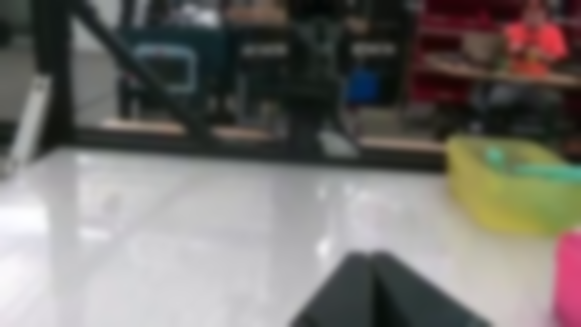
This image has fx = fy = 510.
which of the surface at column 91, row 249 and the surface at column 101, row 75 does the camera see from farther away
the surface at column 101, row 75
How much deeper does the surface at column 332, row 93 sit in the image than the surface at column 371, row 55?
5.9 inches
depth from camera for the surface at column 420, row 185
27.8 inches
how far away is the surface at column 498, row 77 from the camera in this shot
118.3 inches
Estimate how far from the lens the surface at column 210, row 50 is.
112.0 inches
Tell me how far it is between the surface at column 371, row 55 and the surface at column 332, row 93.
6.1 inches
